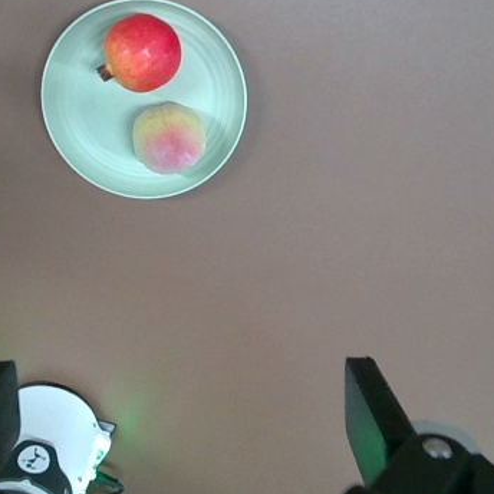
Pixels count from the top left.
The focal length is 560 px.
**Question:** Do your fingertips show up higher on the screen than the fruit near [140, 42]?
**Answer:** No.

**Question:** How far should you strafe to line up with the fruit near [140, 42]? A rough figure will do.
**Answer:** Best guess: 6 centimeters to the left.

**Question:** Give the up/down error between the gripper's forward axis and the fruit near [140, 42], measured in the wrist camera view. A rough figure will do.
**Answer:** Jog 14 centimeters up.

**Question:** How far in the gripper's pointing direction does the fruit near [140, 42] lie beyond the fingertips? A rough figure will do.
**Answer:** I'd say 40 centimeters.

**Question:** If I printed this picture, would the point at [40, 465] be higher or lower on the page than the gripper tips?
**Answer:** In the picture, the point at [40, 465] appears lower than the gripper tips.

